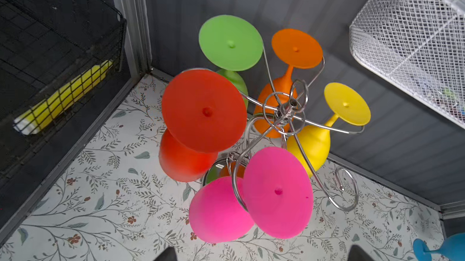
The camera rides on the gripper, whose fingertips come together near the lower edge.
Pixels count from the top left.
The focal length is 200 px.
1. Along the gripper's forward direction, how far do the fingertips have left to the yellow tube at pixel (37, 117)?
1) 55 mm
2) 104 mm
2) 104 mm
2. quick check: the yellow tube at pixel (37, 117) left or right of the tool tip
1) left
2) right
1) left
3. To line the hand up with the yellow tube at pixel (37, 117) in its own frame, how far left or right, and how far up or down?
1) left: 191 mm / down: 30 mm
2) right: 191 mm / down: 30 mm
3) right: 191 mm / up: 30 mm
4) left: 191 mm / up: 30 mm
4) left: 191 mm / up: 30 mm
